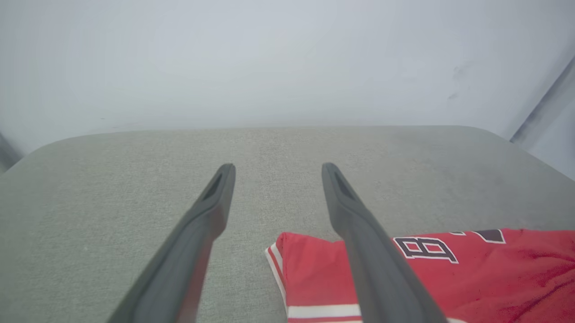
Of the spot at pixel (x=180, y=136) and the garment near (x=471, y=269), the more remote from the camera is the spot at pixel (x=180, y=136).
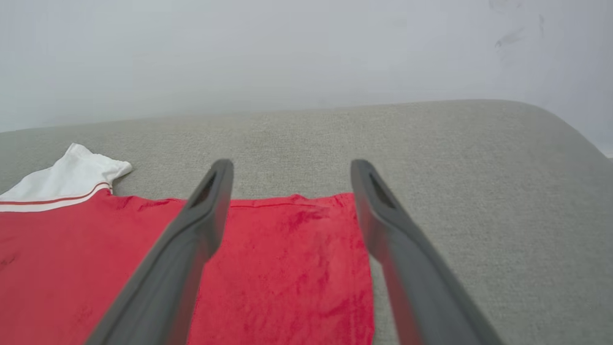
Of the hem near (x=363, y=308) and the spot at pixel (x=93, y=229), the more remote from the camera is the spot at pixel (x=93, y=229).
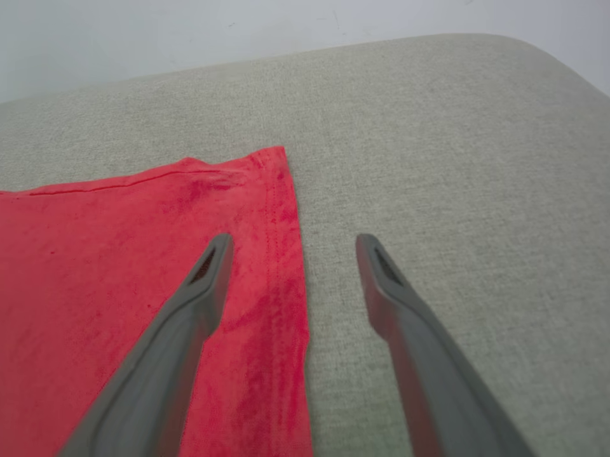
Of the white wall near (x=139, y=38) and the spot at pixel (x=192, y=320), the more remote from the camera is the white wall near (x=139, y=38).
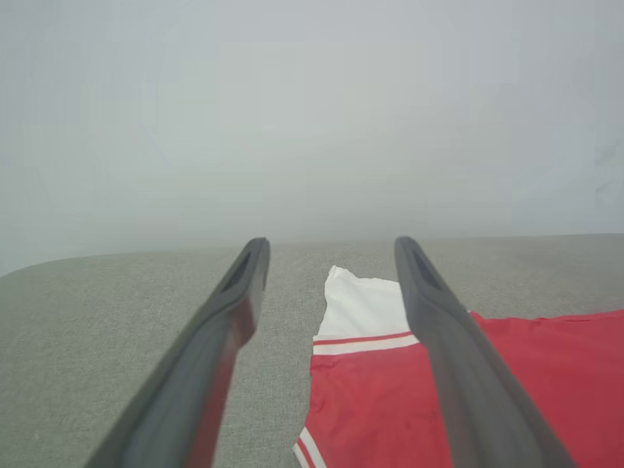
Of the shirt near (x=592, y=387) and the spot at pixel (x=471, y=28), the more remote from the camera is the spot at pixel (x=471, y=28).
